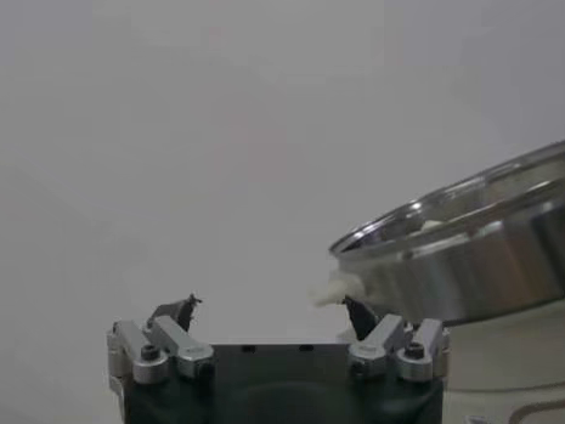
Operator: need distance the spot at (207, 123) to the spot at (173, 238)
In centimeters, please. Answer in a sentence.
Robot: The real-world distance between the spot at (207, 123) and the spot at (173, 238) is approximately 21.4 centimeters.
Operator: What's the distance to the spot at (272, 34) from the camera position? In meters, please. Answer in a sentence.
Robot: Along the camera's viewing axis, the spot at (272, 34) is 0.751 meters out.
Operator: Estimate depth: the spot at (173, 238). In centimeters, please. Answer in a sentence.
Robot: The spot at (173, 238) lies at roughly 68.0 centimeters from the camera.
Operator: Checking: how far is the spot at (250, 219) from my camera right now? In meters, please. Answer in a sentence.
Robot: The z-distance from the camera to the spot at (250, 219) is 0.714 meters.
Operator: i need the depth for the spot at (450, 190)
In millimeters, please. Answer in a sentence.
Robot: In camera coordinates, the spot at (450, 190) has a depth of 512 millimeters.
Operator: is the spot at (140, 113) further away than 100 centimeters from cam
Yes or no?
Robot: no
